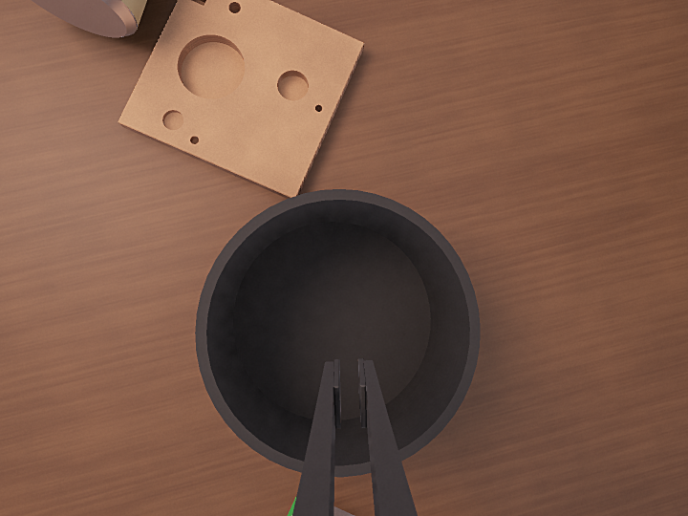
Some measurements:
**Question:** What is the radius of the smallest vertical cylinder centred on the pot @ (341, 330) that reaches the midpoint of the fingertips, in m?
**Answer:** 0.011 m

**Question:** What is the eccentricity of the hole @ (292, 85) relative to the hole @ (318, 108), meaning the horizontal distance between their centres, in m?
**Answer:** 0.020 m

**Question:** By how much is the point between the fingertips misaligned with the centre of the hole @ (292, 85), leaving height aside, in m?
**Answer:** 0.151 m

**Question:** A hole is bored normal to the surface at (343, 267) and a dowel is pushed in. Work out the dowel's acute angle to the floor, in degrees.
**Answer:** 90 deg

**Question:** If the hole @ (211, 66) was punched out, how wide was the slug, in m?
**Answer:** 0.039 m

